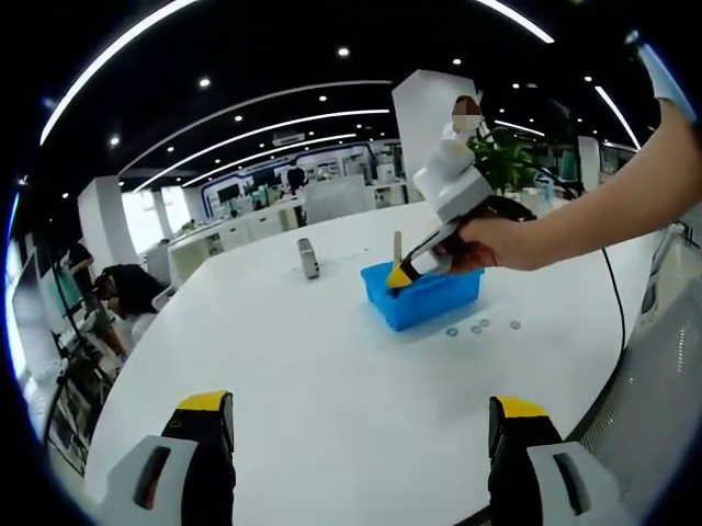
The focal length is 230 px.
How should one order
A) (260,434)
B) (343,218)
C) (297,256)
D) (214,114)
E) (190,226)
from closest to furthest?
(260,434), (297,256), (343,218), (214,114), (190,226)

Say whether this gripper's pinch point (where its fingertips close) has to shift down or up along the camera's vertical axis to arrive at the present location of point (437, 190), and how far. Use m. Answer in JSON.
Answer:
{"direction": "up", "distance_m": 0.155}

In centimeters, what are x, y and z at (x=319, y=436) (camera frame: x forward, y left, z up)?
(18.9, 4.3, -14.9)

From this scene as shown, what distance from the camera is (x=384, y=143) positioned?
482.5 cm

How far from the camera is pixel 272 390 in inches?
9.78

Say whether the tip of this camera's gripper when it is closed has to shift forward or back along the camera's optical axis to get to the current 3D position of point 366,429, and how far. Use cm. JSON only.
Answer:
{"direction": "forward", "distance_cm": 7.6}

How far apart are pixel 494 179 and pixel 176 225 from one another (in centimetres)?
599.7

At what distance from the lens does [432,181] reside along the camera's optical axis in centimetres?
21.2

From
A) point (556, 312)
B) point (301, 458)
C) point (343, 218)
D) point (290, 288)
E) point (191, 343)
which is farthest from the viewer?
point (343, 218)

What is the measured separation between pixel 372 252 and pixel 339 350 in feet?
1.165

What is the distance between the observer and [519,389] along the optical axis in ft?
0.611

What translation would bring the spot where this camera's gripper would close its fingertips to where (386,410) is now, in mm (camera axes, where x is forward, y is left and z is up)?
(92, -20, -68)

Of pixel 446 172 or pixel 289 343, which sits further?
pixel 289 343

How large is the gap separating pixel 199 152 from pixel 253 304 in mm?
4936

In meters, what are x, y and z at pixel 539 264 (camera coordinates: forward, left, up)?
(0.195, -0.188, 0.021)

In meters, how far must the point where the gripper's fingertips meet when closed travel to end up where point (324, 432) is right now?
0.125

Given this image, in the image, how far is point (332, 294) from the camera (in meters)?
0.443

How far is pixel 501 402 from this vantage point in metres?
0.082

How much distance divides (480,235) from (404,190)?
12.529 ft

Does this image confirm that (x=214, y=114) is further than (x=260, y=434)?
Yes

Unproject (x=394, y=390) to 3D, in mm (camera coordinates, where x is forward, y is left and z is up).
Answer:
(228, -33, -114)

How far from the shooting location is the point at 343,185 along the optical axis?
65.64 inches

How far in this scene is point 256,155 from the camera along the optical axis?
14.451ft

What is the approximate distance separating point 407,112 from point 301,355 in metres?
3.936

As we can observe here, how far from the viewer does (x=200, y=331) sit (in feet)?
1.277

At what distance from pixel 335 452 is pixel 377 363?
12.2 cm

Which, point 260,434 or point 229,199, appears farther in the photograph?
point 229,199
